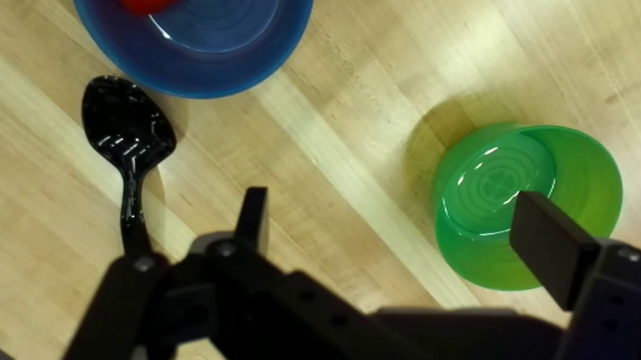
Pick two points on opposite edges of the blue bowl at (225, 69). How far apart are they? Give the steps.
Actual size ≈ 11.4 cm
Edges: (80, 18), (308, 18)
Size in pixels = 308 - 80 = 228 px
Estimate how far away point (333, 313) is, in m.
0.084
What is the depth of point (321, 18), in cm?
28.6
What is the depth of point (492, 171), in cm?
32.5
